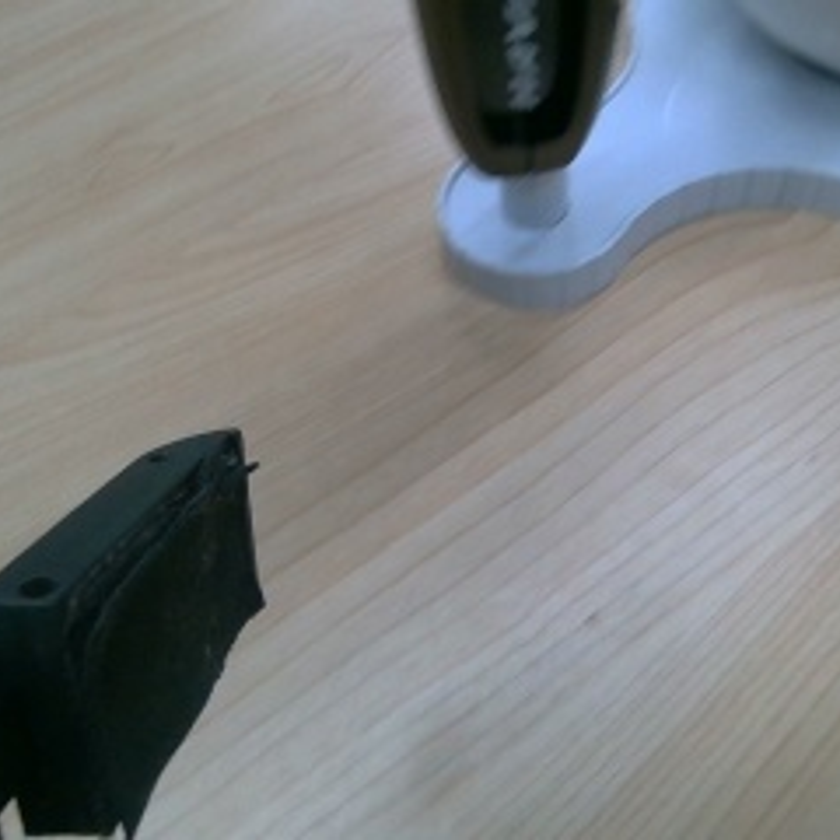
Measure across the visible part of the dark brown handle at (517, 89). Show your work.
True span ~ 3.9 cm
Opposite edges: (435, 89), (603, 89)
Span in pixels = 603 - 435 = 168 px
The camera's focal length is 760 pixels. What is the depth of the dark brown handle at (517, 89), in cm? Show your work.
Depth = focal length * true span / span in pixels = 760 * 3.9 / 168 = 17.6 cm
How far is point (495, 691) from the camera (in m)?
0.175
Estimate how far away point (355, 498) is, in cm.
20.0
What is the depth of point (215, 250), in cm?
24.6
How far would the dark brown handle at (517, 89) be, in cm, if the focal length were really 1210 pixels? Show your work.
Depth = focal length * true span / span in pixels = 1210 * 3.9 / 168 = 28.1 cm
